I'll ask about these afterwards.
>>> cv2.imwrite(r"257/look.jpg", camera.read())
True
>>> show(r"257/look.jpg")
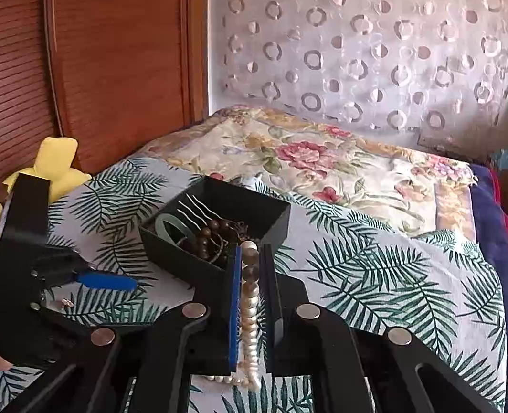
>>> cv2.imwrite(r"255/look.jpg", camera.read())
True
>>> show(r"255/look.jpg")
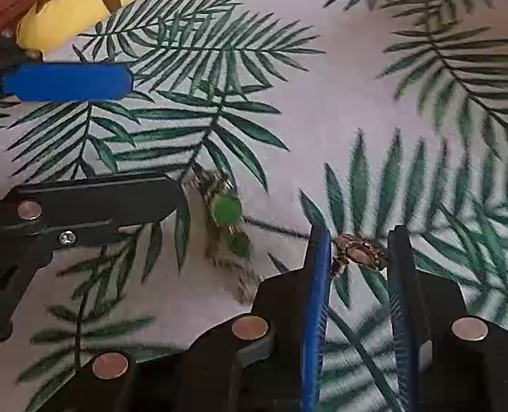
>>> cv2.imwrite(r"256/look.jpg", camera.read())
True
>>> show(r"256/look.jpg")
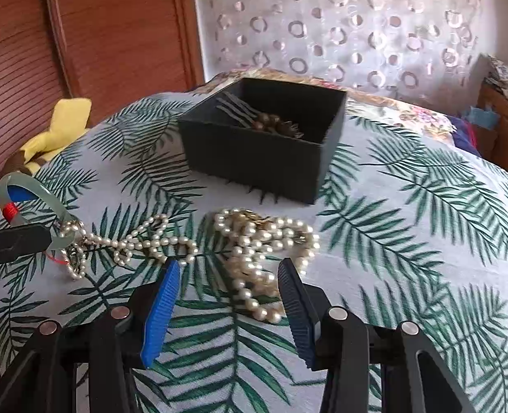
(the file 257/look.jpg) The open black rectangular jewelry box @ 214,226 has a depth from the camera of 0.4 meters.
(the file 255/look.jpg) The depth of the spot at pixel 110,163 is 0.2 meters.
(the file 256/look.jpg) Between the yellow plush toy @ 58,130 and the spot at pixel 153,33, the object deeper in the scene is the spot at pixel 153,33.
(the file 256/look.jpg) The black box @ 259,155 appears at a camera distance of 0.2 meters.
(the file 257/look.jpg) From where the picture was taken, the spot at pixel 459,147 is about 1.7 meters away.
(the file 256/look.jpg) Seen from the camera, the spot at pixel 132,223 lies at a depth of 0.2 meters.
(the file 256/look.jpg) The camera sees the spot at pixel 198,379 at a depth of 0.1 meters.
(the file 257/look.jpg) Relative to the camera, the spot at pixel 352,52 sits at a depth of 1.8 meters.
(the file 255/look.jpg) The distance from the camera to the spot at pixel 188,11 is 0.3 meters.
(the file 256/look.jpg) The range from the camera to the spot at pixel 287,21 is 1.6 meters.
